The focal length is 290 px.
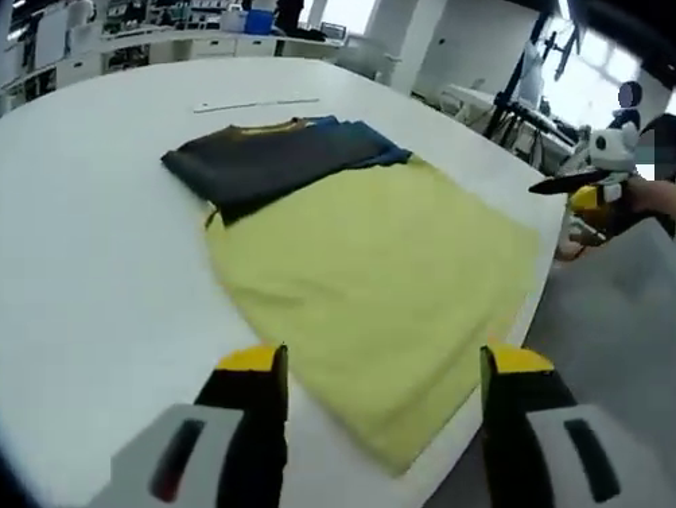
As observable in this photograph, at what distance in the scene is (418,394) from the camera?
0.555 feet

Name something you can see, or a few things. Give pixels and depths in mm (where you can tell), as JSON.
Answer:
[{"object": "yellow garment", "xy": [376, 264], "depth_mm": 250}, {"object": "tabletop", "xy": [61, 249]}]

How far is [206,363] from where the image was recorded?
0.518 feet

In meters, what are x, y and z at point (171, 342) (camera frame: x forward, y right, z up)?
(0.160, -0.113, -0.061)

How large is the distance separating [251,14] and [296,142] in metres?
2.62

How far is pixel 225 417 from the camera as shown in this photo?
0.07 meters

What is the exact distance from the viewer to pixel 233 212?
255 millimetres

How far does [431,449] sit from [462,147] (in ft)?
2.03

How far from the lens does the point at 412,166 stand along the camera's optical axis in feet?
1.37

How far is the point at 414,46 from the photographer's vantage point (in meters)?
3.45

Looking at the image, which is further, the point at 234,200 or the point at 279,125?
the point at 279,125

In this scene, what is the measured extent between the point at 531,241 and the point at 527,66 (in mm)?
761

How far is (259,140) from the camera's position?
0.36 m

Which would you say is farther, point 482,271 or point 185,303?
point 482,271

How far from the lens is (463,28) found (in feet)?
11.22

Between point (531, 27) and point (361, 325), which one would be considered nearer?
point (361, 325)

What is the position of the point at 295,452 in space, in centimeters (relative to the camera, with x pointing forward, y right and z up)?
(13.1, -2.9, -11.2)

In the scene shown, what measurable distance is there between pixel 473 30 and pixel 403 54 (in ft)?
5.01
